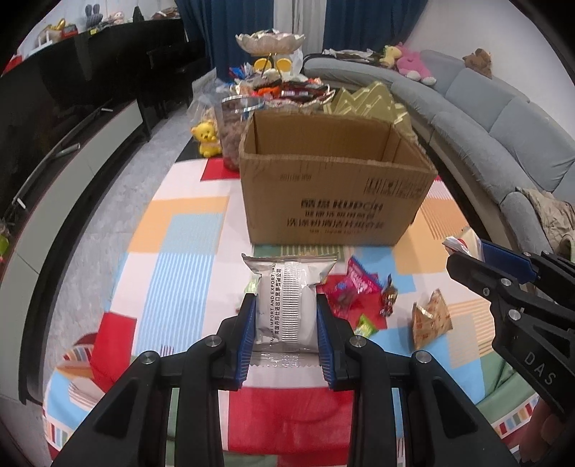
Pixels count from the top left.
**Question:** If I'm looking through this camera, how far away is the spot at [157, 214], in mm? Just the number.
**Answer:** 371

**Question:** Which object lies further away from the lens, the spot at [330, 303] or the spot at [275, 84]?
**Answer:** spot at [275, 84]

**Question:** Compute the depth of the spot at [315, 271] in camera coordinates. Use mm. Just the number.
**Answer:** 111

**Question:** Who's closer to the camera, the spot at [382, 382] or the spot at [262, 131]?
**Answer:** spot at [382, 382]

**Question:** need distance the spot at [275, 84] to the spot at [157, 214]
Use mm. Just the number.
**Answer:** 480

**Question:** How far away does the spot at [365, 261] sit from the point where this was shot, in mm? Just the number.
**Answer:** 318

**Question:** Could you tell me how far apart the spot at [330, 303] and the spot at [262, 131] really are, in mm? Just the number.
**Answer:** 271

